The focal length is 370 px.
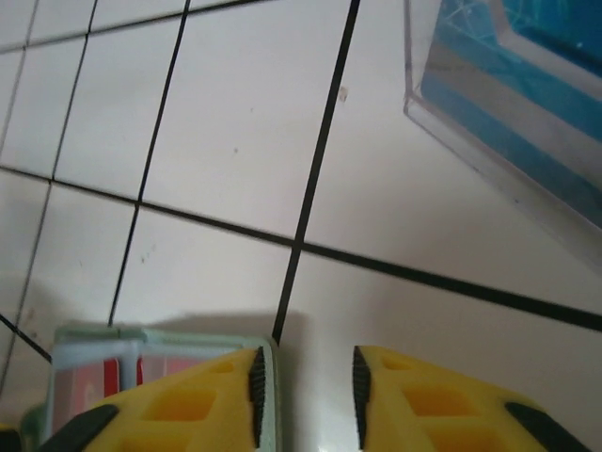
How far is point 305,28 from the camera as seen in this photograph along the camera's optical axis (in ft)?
0.476

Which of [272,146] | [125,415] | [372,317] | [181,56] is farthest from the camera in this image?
[181,56]

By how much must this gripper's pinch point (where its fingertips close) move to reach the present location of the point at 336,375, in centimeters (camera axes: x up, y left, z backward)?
(-1.2, -0.9, -2.6)

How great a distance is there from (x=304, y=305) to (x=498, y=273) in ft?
0.201

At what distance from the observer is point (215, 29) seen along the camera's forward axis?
0.174 meters

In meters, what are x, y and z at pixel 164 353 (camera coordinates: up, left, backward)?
(-0.049, 0.054, -0.147)

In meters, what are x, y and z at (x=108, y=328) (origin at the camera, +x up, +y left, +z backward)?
(-0.050, 0.097, -0.187)

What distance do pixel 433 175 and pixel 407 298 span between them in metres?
0.038

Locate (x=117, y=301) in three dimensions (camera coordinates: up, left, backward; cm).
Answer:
(-3.6, 9.3, -18.6)

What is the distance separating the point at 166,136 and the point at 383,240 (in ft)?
0.408

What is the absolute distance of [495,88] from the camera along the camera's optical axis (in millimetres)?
82

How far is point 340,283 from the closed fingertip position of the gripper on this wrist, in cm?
3.5

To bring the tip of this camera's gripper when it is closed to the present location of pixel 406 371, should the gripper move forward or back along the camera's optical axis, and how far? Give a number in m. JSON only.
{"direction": "back", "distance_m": 0.018}

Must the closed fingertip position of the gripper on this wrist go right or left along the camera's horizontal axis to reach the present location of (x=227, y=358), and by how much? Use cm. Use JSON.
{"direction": "left", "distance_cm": 1.8}

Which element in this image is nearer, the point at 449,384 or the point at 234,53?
the point at 449,384

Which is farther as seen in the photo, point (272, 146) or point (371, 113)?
point (272, 146)

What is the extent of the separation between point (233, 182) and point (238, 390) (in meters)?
0.101

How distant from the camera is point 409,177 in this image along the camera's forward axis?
0.115 meters

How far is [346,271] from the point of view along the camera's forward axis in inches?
4.79

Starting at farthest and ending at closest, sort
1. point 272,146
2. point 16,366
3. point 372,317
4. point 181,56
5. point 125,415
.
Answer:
point 16,366, point 181,56, point 272,146, point 372,317, point 125,415

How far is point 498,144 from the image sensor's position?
0.092 m

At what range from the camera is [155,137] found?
0.616ft

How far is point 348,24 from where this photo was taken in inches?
5.30

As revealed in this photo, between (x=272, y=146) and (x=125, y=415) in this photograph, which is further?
(x=272, y=146)

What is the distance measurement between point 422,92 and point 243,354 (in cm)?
9.0

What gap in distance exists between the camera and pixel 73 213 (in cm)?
22.1

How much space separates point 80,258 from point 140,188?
6.2cm
